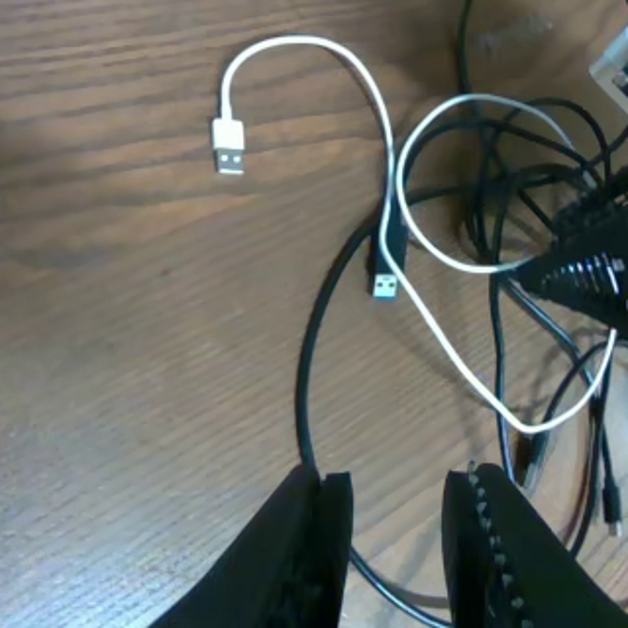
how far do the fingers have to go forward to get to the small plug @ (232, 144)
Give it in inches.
Approx. 9.1 inches.
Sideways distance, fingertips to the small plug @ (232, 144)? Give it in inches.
Best guess: 3.1 inches left.
